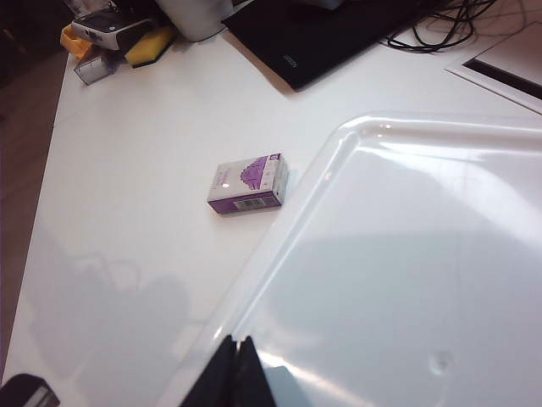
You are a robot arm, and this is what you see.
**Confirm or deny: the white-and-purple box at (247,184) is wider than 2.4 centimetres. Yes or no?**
Yes

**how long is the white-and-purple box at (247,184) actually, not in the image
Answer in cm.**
8.1 centimetres

